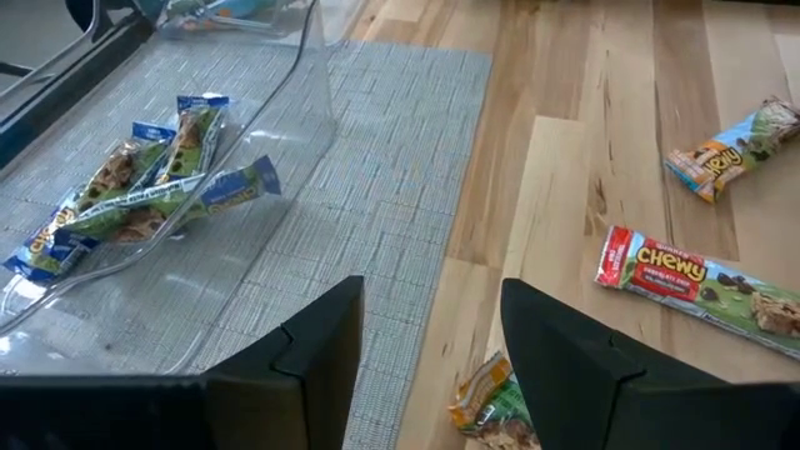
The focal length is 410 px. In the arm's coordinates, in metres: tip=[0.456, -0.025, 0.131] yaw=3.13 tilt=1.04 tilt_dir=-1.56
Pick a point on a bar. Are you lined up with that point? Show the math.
Bar: at (495, 403)
Spot straight below the gripper: (436, 420)
Error right in the picture ≈ 0.029 m
Error up in the picture ≈ 0.003 m
Picture right, in the arm's axes = (cos(yaw), sin(yaw)) = (cos(3.13), sin(3.13)) = (-1.000, 0.012)
Picture up, in the arm's axes = (-sin(yaw), cos(yaw)) = (-0.012, -1.000)
Move = error right * picture right + error up * picture up = 0.029 * (-1.000, 0.012) + 0.003 * (-0.012, -1.000) = (-0.029, -0.003) m
New position = tip + move = (0.456, -0.025) + (-0.029, -0.003) = (0.427, -0.028) m
Length of the move = sqrt((-0.029)^2 + (-0.003)^2) = 0.029 m
Lined up (within 0.02 m)? 0.029 >= 0.02, so no
